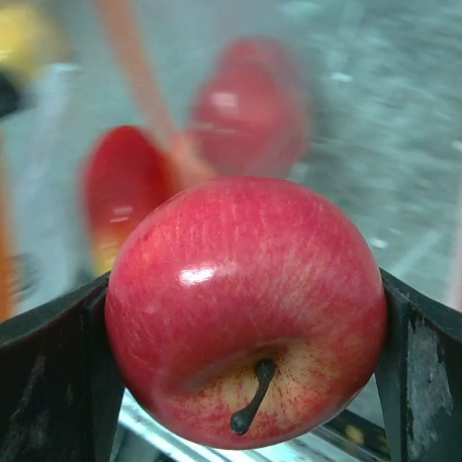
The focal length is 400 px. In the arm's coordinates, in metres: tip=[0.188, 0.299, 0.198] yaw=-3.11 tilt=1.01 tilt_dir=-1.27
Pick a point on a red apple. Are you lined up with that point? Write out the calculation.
Red apple: pixel (243, 289)
Spot straight below the gripper: (262, 269)
Error right in the image ≈ 0.020 m (measured in the arm's xy plane; from this camera angle, the point appears left of the landing spot)
Error up in the image ≈ -0.003 m
Image right, in the arm's axes = (cos(yaw), sin(yaw)) = (cos(-3.11), sin(-3.11)) = (-1.000, -0.032)
Image up, in the arm's axes = (-sin(yaw), cos(yaw)) = (0.032, -1.000)
Move = error right · image right + error up · image up = 0.020 · (-1.000, -0.032) + (-0.003) · (0.032, -1.000) = (-0.020, 0.002) m
Goal = tip + move = (0.188, 0.299) + (-0.020, 0.002) = (0.168, 0.301) m
Length of the move = √((-0.020)² + 0.002²) = 0.02010 m
Lined up (within 0.02 m)? 0.02010 ≥ 0.02, so no
